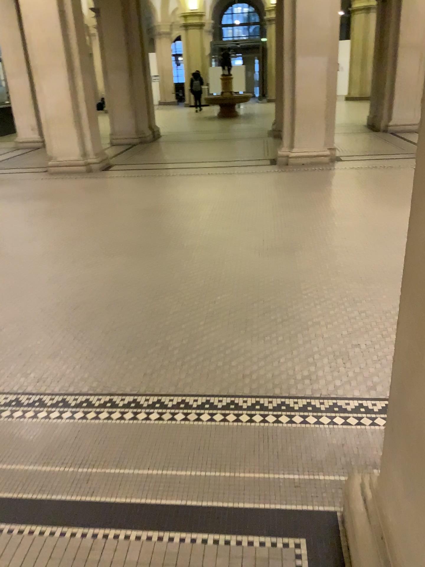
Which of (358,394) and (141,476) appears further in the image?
(358,394)

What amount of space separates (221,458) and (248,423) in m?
0.26

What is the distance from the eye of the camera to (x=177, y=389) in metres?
2.46

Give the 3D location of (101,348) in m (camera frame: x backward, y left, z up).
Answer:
(-2.90, 0.68, -0.43)

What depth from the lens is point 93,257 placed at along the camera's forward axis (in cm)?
441

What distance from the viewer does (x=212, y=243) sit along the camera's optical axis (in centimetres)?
453

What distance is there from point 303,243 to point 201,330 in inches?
69.7

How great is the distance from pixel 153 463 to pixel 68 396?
27.3 inches

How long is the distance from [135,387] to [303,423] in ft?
2.94

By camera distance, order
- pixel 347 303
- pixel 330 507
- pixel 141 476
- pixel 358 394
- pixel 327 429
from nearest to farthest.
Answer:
1. pixel 330 507
2. pixel 141 476
3. pixel 327 429
4. pixel 358 394
5. pixel 347 303

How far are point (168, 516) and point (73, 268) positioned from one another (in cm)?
283

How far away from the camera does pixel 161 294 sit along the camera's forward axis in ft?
11.8

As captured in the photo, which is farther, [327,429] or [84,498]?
[327,429]

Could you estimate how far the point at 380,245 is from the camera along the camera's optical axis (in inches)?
168

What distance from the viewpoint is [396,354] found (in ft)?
4.61

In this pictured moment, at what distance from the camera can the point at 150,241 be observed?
15.4 feet

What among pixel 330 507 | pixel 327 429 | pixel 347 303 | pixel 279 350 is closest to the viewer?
pixel 330 507

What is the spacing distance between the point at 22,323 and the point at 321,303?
207 cm

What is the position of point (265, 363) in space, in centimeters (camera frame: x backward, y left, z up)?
(-265, -30, -48)

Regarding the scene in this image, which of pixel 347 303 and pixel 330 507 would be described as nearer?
pixel 330 507

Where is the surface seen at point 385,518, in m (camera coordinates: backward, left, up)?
(-1.32, -0.49, -0.67)

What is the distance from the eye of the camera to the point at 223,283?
3701 millimetres

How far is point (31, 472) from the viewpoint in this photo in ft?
6.51
